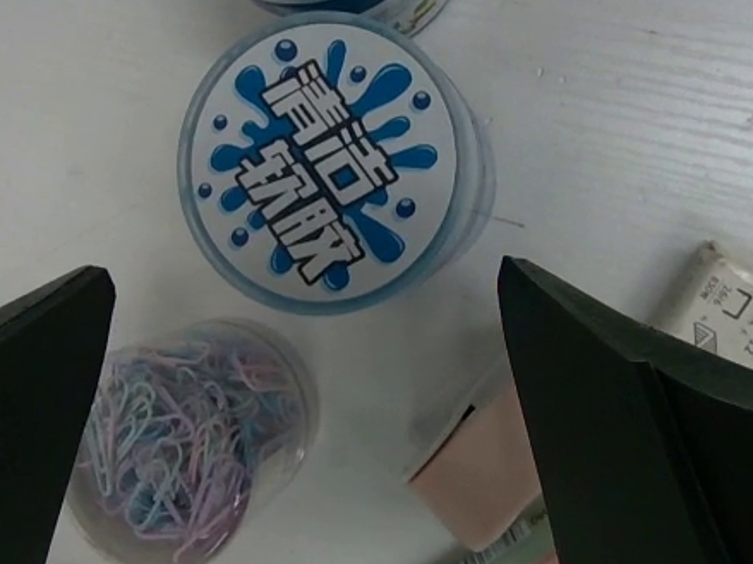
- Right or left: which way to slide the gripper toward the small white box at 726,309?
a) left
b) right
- b
